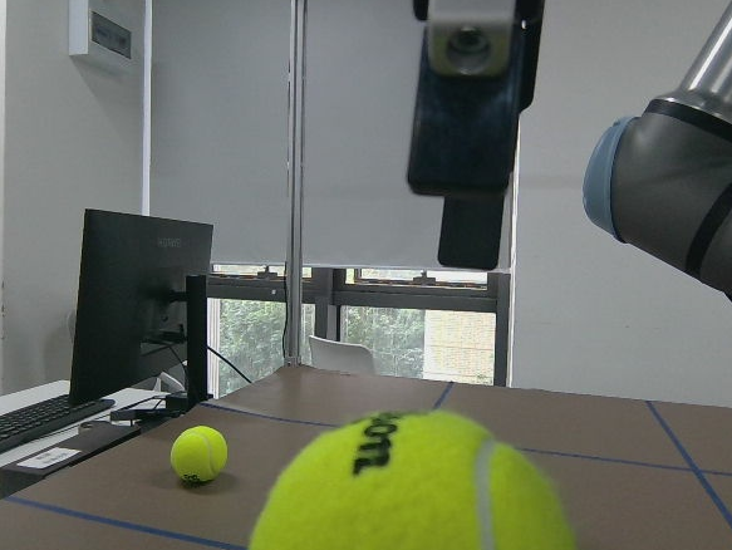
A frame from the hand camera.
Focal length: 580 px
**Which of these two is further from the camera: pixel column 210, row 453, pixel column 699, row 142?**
Pixel column 210, row 453.

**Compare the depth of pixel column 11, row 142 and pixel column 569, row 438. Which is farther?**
Pixel column 11, row 142.

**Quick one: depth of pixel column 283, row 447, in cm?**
~86.2 cm.

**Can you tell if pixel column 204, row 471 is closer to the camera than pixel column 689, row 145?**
No.

